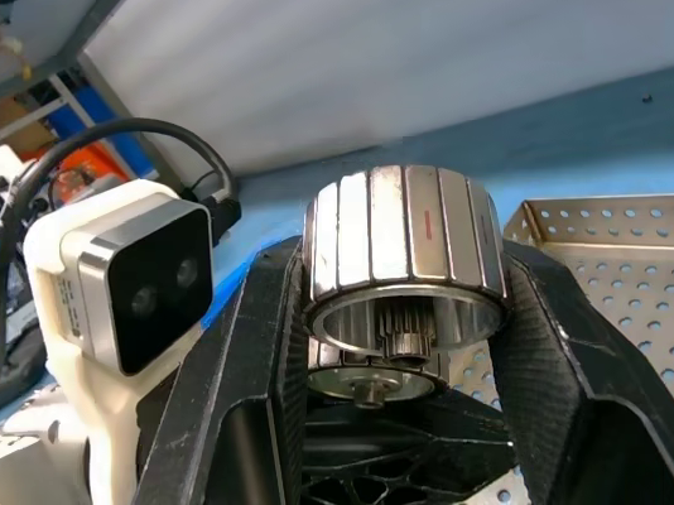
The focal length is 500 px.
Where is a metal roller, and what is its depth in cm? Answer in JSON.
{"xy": [404, 259], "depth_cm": 7.2}
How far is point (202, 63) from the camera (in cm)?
88.2
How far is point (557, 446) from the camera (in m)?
0.07
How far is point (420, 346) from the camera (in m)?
0.09
